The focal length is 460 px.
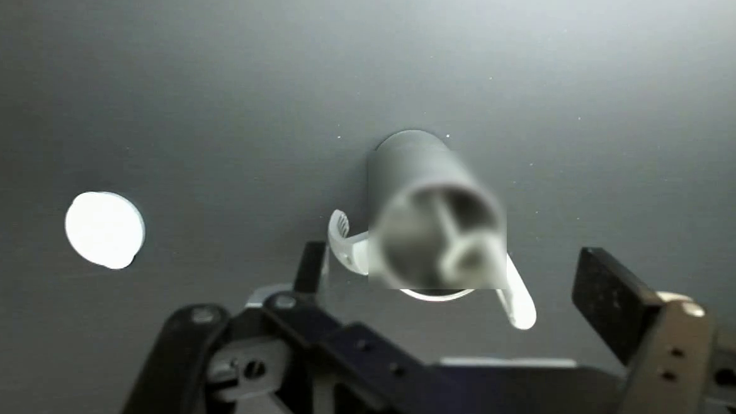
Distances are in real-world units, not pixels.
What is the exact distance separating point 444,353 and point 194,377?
545 millimetres

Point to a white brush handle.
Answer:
(519, 306)

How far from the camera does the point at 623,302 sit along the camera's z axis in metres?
0.131

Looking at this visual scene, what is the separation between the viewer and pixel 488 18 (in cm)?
48.3

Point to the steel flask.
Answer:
(434, 215)

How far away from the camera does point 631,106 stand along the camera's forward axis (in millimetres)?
507

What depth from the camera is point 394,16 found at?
0.482 m

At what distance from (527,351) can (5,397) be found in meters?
0.688

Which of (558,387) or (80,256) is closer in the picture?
(558,387)

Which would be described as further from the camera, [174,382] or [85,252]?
[85,252]

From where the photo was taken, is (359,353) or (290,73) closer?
(359,353)

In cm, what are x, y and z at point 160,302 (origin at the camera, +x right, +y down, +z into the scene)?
(-25.7, 11.8, 57.4)

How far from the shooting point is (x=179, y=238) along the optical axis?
1.806 ft

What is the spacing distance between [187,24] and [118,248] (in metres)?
0.268

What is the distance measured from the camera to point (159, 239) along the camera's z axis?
55.1cm

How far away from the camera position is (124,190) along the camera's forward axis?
0.535 meters

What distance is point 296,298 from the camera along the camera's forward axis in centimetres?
11.8

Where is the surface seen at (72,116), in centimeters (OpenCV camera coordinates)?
(-32.6, -10.0, 51.2)

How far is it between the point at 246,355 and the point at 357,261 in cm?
21.1
